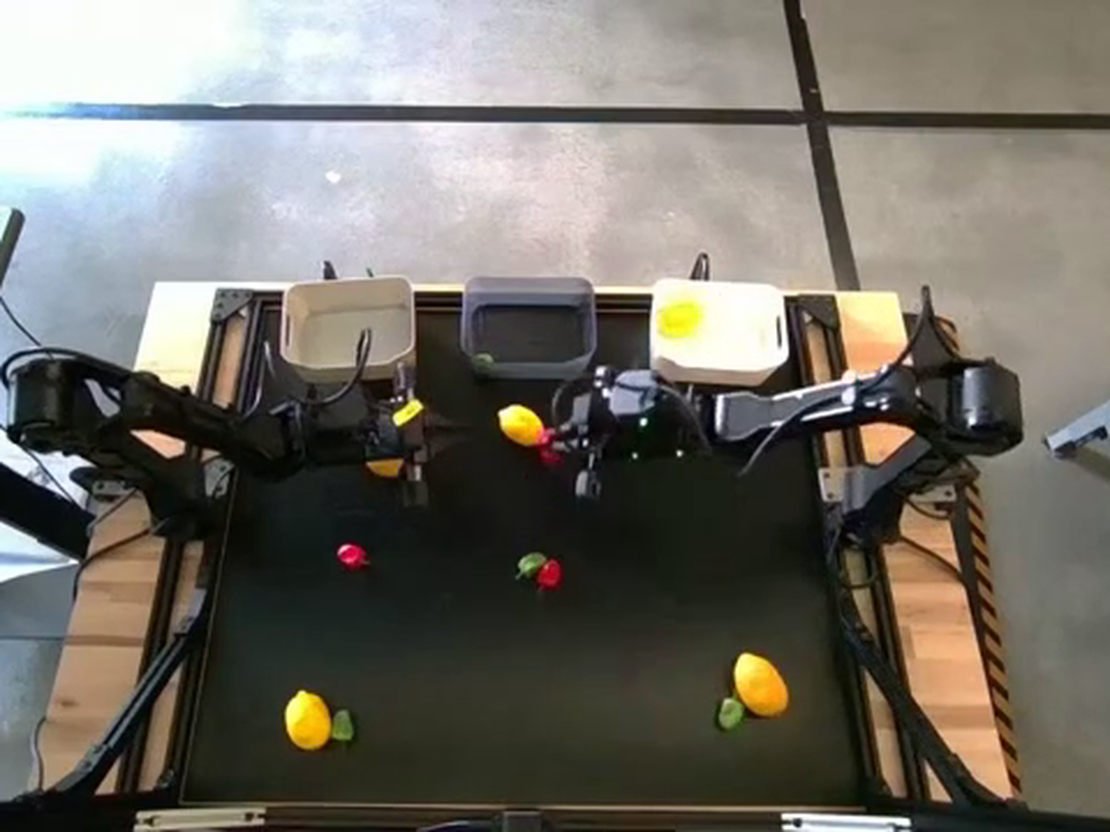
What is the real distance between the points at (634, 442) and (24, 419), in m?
0.631
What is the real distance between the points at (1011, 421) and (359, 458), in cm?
68.6
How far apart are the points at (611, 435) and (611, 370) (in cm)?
10.7
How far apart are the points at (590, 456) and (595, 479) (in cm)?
3.6
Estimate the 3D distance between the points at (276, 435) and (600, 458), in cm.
39.3
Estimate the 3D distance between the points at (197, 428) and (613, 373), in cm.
50.0
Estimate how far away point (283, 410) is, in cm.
88.4
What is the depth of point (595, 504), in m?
0.910
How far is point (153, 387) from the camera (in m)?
0.728
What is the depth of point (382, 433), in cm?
89.4
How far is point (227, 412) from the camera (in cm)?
81.3
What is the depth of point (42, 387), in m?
0.682
